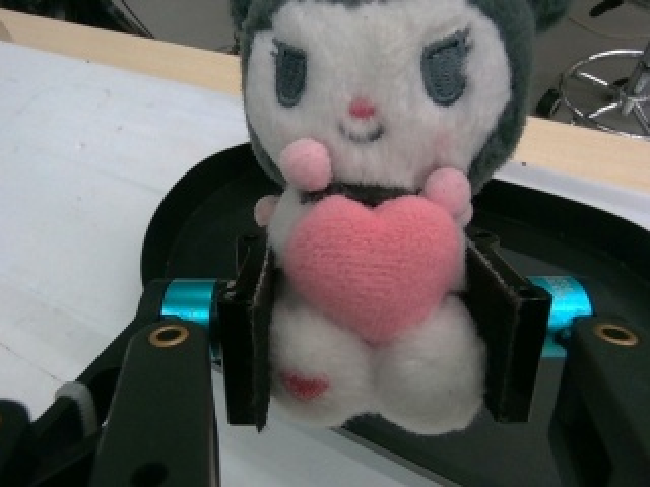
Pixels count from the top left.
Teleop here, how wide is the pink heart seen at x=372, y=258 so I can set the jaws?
Approx. 1.1 in
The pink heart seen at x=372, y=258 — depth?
Approx. 3.0 in
